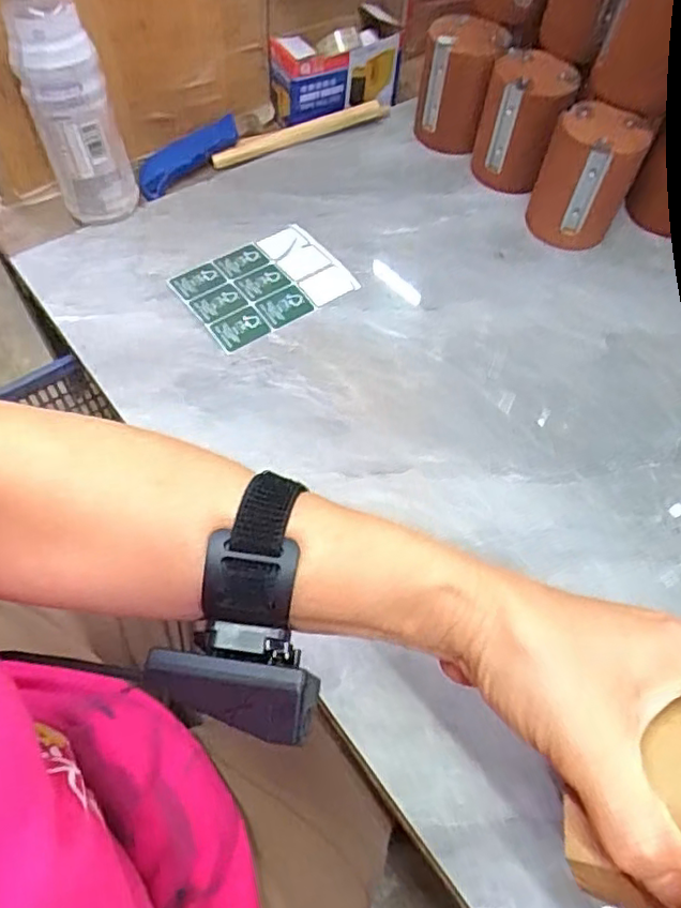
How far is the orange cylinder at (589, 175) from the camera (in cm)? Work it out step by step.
Edge pixels: (614, 107), (558, 248)
Real size: about 13.9 cm
Apparent size = sqrt((614 - 558)^2 + (248 - 107)^2) = 152 px
Focal length: about 640 px
Distance from the camera = focal length * real size / apparent size = 640 * 13.9 / 152 = 58.5 cm
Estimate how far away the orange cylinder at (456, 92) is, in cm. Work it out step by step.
Edge pixels: (476, 17), (428, 148)
Real size: about 14.5 cm
Apparent size = sqrt((476 - 428)^2 + (148 - 17)^2) = 140 px
Distance from the camera = focal length * real size / apparent size = 640 * 14.5 / 140 = 66.3 cm
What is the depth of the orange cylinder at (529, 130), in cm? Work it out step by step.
Edge pixels: (548, 53), (485, 185)
Real size: about 14.4 cm
Apparent size = sqrt((548 - 485)^2 + (185 - 53)^2) = 146 px
Distance from the camera = focal length * real size / apparent size = 640 * 14.4 / 146 = 63.1 cm
